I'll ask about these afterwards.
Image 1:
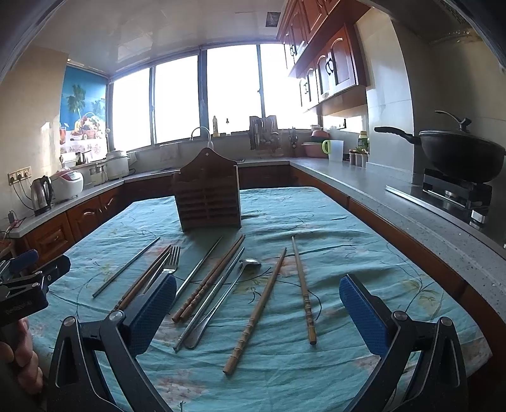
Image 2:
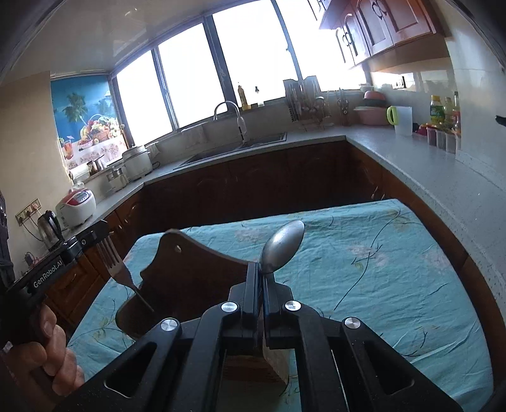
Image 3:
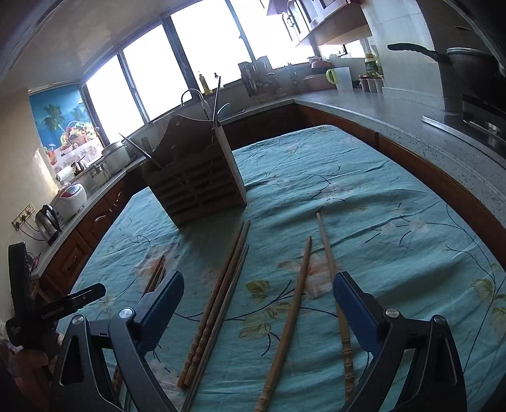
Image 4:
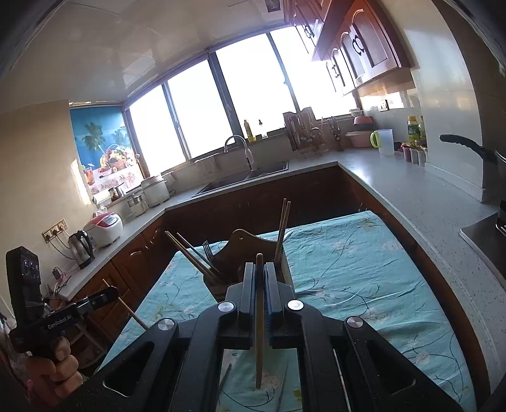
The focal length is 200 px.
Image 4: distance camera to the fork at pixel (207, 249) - 0.37 metres
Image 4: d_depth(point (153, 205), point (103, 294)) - 1.63 metres
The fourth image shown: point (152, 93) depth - 1.77 metres
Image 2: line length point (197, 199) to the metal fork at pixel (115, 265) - 1.16 metres
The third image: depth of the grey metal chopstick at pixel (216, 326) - 0.17 metres
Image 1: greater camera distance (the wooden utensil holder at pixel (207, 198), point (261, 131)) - point (261, 131)
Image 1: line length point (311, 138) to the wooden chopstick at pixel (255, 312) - 1.80 metres
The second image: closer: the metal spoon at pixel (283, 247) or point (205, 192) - the metal spoon at pixel (283, 247)
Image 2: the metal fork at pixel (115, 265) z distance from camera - 0.16 metres
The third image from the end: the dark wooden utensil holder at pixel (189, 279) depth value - 0.15 metres
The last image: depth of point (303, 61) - 1.45 metres
